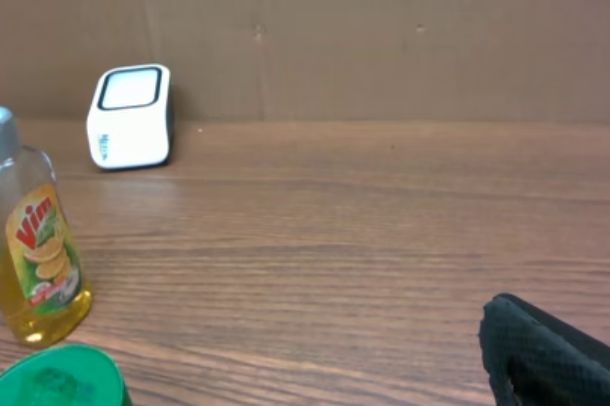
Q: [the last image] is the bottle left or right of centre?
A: left
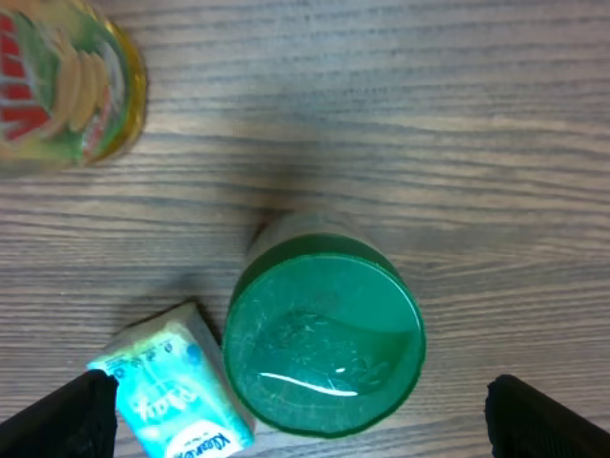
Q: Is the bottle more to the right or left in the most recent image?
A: left
